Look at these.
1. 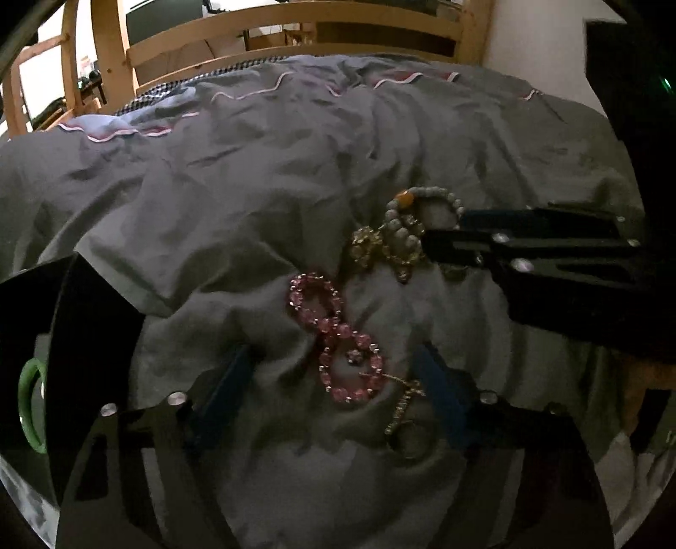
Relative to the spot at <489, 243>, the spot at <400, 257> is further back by 6.8cm.
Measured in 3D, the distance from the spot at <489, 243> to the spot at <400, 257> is 7.2cm.
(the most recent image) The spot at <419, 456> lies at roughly 10.1cm from the camera.
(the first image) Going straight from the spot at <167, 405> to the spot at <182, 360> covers 3.5cm.
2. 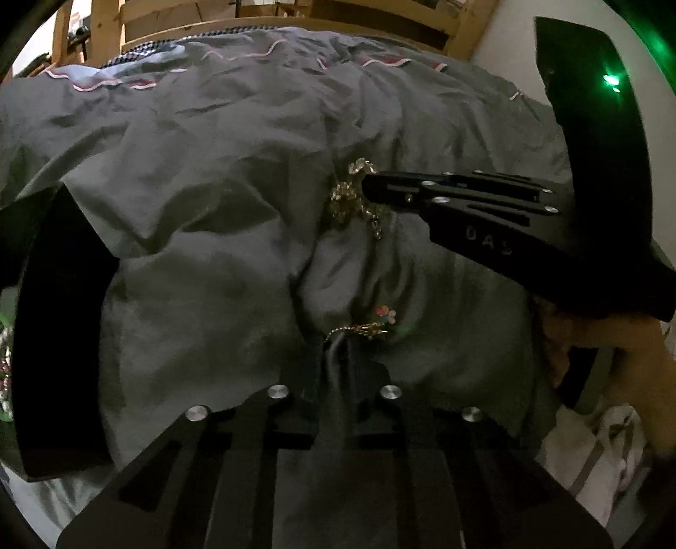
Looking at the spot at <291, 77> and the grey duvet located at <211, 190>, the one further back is the spot at <291, 77>.
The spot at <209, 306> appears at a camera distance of 9.7cm.
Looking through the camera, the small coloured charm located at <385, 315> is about 13.4cm away.
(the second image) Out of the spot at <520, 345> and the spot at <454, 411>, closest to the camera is the spot at <454, 411>.
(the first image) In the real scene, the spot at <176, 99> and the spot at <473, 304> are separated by 48.3cm, point to point.
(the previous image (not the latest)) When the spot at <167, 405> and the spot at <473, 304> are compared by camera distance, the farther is the spot at <473, 304>.
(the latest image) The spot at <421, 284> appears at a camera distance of 14.9cm.
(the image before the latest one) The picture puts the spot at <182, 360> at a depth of 9.7cm.
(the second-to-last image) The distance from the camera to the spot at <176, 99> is 28.5cm.
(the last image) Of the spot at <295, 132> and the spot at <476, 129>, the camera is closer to the spot at <295, 132>.
